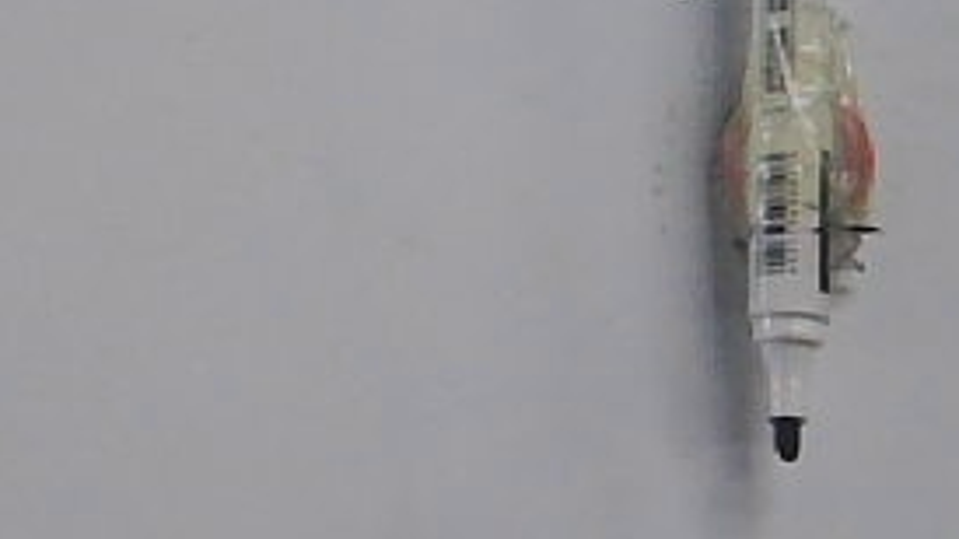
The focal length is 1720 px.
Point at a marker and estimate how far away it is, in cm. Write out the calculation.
Pixel: (803, 159)
Edge pixels: (728, 126), (860, 110)
Size in the image = √((860 - 728)² + (126 - 110)²) = 133 px
Physical size ≈ 2.5 cm
Depth = focal length · physical size / size in the image = 1720 · 2.5 / 133 = 32.3 cm
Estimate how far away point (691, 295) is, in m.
0.34
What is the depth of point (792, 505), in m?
0.33
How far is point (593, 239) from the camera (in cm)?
34.6
